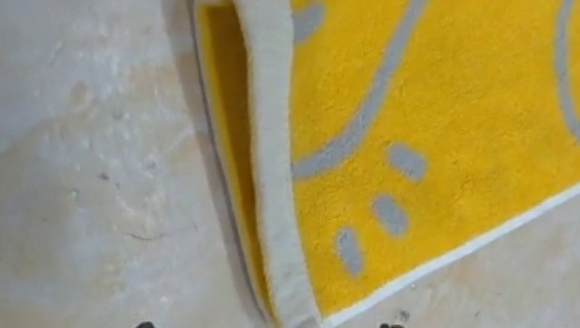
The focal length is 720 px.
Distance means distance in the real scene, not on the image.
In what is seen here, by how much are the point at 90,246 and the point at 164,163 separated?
0.031 meters

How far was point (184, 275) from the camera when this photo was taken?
0.210 metres

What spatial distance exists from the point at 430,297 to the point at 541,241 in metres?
0.072

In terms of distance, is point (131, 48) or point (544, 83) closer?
point (131, 48)

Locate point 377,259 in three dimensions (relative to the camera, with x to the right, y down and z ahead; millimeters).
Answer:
(30, 33, 244)

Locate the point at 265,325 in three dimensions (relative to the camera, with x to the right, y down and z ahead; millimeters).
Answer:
(-8, 53, 232)

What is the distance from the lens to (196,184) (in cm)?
20.9

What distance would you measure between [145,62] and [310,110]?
0.052m

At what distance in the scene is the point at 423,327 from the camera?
0.282 meters

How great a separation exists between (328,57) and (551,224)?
0.526ft

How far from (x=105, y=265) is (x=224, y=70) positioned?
0.063 m

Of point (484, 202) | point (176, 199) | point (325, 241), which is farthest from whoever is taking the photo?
point (484, 202)

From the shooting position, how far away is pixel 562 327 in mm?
345

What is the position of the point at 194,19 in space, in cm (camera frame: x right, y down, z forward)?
(-2.6, -3.8, 19.8)

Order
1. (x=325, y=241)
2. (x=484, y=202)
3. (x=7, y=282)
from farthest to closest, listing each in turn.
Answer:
(x=484, y=202)
(x=325, y=241)
(x=7, y=282)

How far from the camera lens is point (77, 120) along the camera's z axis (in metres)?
0.185

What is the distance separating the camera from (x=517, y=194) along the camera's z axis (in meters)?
0.289

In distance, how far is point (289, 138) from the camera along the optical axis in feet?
0.700

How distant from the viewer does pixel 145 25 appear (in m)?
0.193

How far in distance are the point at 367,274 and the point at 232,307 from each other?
0.160 ft

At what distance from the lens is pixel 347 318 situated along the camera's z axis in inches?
9.59

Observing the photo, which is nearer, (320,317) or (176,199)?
(176,199)

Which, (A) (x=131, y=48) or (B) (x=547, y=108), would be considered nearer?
(A) (x=131, y=48)
